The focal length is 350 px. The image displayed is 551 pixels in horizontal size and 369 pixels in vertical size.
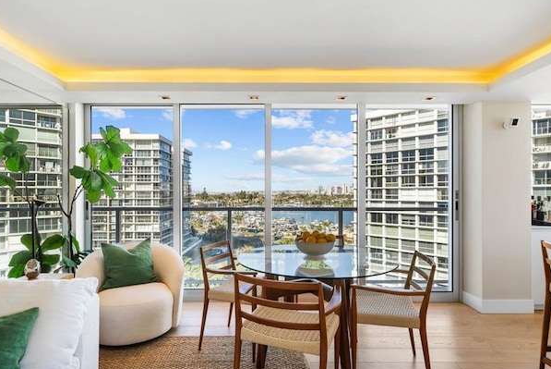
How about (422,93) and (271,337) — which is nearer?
(271,337)

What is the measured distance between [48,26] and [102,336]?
93.0 inches

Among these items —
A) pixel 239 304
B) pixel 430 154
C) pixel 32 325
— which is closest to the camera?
pixel 32 325

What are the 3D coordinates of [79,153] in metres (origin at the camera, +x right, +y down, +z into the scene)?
(-2.25, -0.35, 3.97)

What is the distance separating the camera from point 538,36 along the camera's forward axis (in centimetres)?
260

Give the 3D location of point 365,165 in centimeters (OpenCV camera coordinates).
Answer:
(105, -23, 406)

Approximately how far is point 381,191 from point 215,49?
2483 millimetres

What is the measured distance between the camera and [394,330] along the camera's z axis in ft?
10.7

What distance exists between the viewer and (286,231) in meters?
4.20

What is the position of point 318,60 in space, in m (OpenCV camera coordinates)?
(0.39, -1.10, 3.09)

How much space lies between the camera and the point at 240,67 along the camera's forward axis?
3.27 metres

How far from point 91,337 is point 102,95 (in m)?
2.37

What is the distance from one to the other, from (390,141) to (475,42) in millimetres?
1532

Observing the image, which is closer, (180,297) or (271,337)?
(271,337)

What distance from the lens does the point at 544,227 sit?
3.79m

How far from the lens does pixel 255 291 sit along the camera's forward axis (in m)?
2.65

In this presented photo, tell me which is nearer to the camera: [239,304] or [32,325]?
[32,325]

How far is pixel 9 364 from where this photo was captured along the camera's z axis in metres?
1.54

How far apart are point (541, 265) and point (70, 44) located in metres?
5.05

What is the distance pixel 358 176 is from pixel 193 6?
8.57 feet

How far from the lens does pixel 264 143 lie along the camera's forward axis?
412 centimetres

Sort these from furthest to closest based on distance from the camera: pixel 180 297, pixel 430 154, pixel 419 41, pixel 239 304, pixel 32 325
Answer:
pixel 430 154
pixel 180 297
pixel 419 41
pixel 239 304
pixel 32 325

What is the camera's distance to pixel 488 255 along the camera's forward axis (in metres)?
3.72
